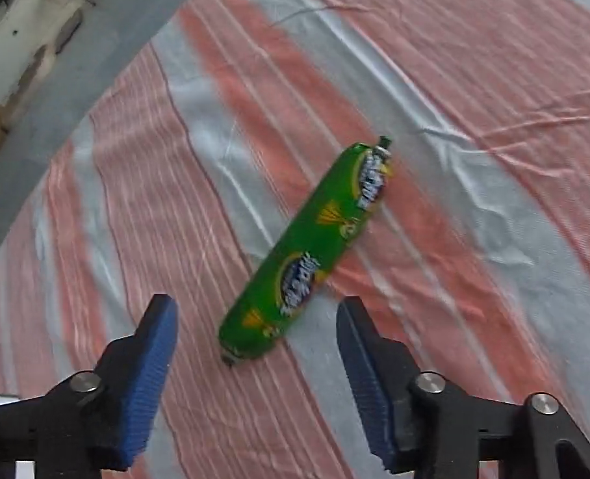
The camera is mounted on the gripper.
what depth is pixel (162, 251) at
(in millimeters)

about 214 mm

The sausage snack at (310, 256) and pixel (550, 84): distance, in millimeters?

about 116 mm

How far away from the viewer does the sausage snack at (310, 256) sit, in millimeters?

about 144 mm

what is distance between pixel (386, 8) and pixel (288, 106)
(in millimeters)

about 71 mm

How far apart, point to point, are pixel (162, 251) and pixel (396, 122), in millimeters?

about 140 mm

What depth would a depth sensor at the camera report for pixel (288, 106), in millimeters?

about 190 mm

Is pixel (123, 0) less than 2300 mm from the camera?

yes

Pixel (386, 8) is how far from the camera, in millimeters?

about 171 mm

